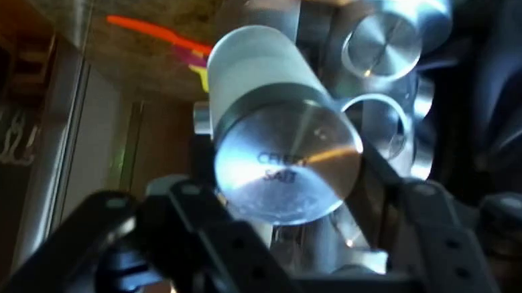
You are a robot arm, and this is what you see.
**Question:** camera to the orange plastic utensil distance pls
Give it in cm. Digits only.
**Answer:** 54.7

